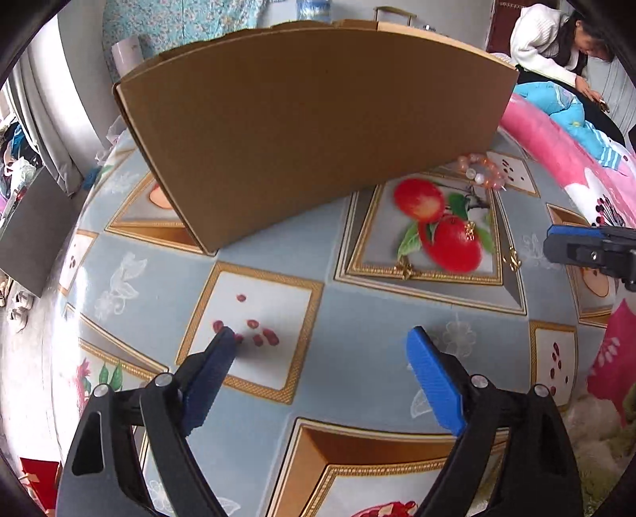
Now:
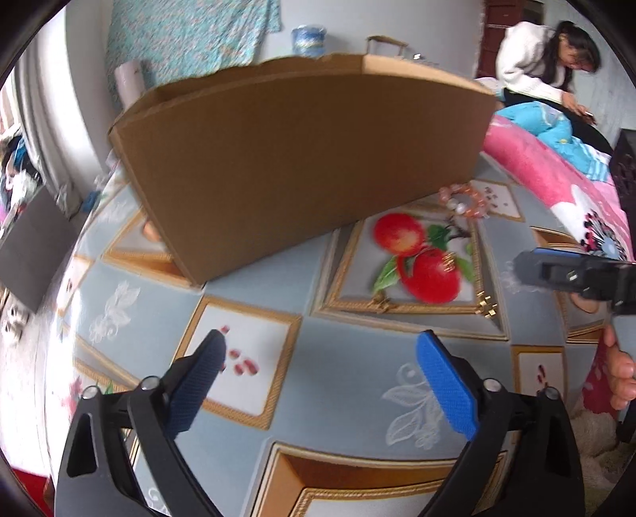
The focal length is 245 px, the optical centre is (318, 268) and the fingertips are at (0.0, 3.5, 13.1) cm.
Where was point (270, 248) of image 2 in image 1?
[288, 211]
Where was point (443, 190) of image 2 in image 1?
[461, 159]
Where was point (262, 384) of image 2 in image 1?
[284, 356]
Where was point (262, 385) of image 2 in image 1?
[283, 357]
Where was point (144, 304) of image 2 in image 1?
[153, 275]
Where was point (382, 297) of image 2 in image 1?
[405, 263]
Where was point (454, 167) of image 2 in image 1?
[471, 137]
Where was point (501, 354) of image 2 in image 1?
[519, 329]
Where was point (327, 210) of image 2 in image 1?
[348, 172]
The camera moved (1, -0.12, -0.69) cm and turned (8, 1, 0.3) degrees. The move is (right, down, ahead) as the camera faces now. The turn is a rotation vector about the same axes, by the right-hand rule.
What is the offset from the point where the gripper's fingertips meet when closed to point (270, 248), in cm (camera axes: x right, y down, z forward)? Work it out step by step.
Match in image 1: (288, 211)
Lens distortion: small
Corrected for the turn = (288, 211) rotated by (-8, -1, -0.3) degrees = (284, 246)
Shift in x = 284 - 270 = 14 px
Pixels from centre = 284 - 318 = -34 px
Depth = (focal length * move right - pixels from centre * move ahead) / shift = (245 * 1 - (-34) * (-0.69)) / 14 = (245 - 23.46) / 14 = 221.54 / 14 = 15.8 cm
Right of the camera = (x - centre x) * depth / focal length = (270 - 318) * 15.8 / 245 = -3.1 cm
Down from the camera = (y - centre y) * depth / focal length = (248 - 268) * 15.8 / 245 = -1.3 cm
Offset = (right, down, depth) - fingertips = (-3.1, -1.3, 15.8) - (0.0, 3.5, 13.1) = (-3.1, -4.8, 2.7) cm
Is that point where the fingertips would close? no
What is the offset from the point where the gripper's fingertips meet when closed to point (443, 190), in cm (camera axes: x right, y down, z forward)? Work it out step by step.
Match in image 1: (461, 159)
Lens distortion: too large to triangulate
Depth by eye: about 20.3 cm
Right of the camera: about 11.9 cm
Down from the camera: about -7.4 cm
Offset = (right, down, depth) - fingertips = (11.9, -7.4, 20.3) - (0.0, 3.5, 13.1) = (11.9, -10.9, 7.2) cm
Is that point where the fingertips would close? no
